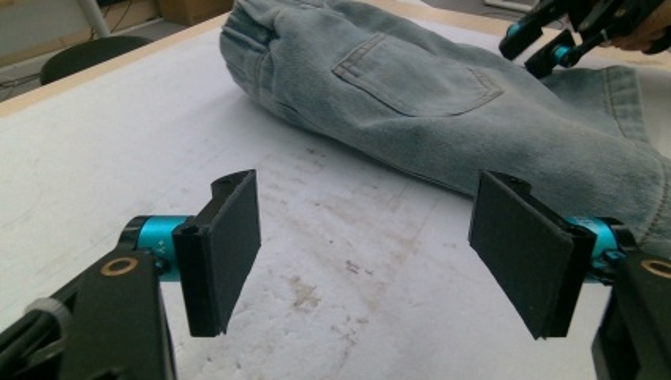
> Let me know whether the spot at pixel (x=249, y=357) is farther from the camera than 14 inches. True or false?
false
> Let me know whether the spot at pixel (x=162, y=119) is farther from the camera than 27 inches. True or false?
false
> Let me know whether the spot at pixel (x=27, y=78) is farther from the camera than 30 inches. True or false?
true
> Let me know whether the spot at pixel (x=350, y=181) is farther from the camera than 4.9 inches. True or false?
true
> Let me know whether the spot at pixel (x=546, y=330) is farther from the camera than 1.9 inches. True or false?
true
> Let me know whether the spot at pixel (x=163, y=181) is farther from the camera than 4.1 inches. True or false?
true
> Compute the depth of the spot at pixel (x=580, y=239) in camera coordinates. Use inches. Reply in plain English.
The range from the camera to the spot at pixel (x=580, y=239) is 2.8 inches.
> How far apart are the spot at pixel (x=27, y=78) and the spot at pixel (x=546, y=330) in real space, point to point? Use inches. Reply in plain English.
In the real scene, the spot at pixel (x=27, y=78) and the spot at pixel (x=546, y=330) are separated by 94.2 inches, point to point.
